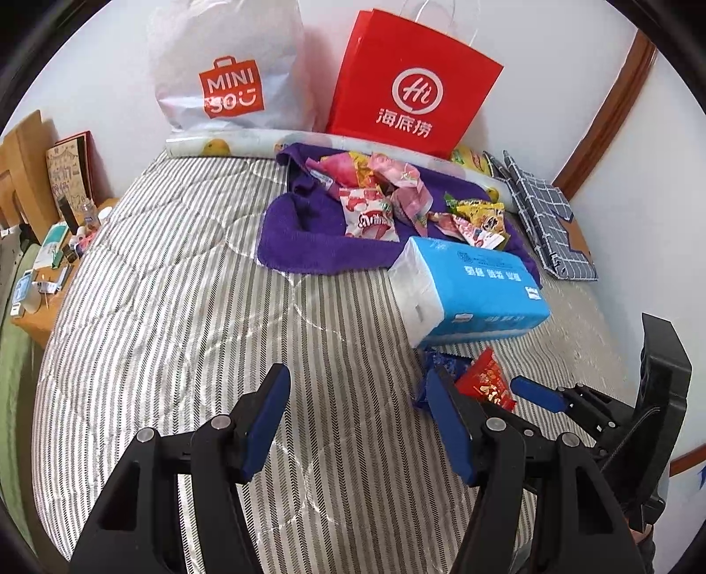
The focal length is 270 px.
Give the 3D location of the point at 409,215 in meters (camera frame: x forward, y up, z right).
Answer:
(0.301, 0.099, 0.058)

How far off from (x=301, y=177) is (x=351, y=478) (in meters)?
0.32

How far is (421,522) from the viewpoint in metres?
0.14

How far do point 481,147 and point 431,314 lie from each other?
0.57 meters

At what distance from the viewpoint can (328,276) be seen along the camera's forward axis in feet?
0.84

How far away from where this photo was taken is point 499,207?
1.075 feet

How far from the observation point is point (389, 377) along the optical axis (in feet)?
0.68

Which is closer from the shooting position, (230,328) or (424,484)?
(424,484)

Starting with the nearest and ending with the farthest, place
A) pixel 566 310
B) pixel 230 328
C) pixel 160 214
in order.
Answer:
pixel 230 328, pixel 160 214, pixel 566 310

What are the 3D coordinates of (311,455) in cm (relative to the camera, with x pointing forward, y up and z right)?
(15.7, -10.3, -3.1)

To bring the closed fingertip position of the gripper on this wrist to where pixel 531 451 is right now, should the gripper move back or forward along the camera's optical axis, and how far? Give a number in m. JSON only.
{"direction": "back", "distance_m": 0.069}

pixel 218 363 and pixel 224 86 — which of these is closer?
pixel 218 363

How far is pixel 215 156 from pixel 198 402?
1.171 ft

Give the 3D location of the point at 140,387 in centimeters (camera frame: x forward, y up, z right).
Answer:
(14.2, -6.4, -15.9)

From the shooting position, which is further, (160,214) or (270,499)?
(160,214)

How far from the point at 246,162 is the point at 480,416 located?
0.41 meters

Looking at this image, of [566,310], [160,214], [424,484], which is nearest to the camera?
[424,484]

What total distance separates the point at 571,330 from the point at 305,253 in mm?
409

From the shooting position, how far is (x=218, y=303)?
204 millimetres

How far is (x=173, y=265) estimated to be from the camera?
0.21 metres

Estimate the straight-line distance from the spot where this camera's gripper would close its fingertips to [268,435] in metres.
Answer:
0.06

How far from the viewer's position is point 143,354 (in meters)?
0.16

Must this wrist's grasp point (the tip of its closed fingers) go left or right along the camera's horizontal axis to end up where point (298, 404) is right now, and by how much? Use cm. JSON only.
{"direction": "left", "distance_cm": 4.2}

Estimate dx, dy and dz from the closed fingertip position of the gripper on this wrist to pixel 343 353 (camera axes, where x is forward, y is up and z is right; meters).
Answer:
(0.081, -0.007, -0.012)

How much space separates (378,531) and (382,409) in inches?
3.70

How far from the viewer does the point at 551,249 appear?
0.40 m

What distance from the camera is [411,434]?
185 mm
